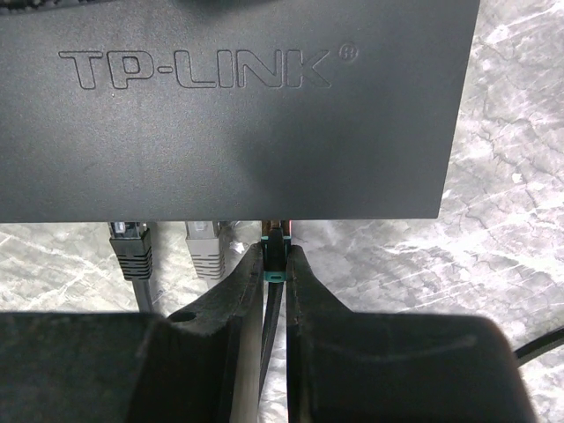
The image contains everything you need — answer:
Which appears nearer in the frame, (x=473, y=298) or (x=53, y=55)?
(x=53, y=55)

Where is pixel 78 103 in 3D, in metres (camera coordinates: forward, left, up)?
(0.105, 0.064, 0.032)

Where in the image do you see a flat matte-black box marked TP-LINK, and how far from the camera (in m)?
(220, 115), 0.108 m

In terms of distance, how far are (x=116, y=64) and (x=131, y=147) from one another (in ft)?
0.08

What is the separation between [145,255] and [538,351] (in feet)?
0.66

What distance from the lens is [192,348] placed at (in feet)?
0.14

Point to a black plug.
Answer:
(129, 247)

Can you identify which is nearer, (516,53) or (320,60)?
(320,60)

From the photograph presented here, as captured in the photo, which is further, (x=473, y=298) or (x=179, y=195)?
(x=473, y=298)

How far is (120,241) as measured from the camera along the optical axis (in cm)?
13.7

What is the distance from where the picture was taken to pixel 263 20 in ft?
0.32

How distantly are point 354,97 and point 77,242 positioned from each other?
132mm

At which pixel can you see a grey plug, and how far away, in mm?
(204, 247), 138 mm

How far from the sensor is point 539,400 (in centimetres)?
20.1

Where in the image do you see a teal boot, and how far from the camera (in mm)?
[276, 251], 132 mm

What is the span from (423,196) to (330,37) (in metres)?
0.06

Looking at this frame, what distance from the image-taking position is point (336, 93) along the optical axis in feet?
0.34

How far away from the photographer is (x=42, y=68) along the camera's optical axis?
100 mm

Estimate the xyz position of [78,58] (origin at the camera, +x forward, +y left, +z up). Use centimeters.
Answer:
(9.9, 6.1, 4.4)

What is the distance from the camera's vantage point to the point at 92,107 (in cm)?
10.5

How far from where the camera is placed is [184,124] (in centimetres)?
10.9
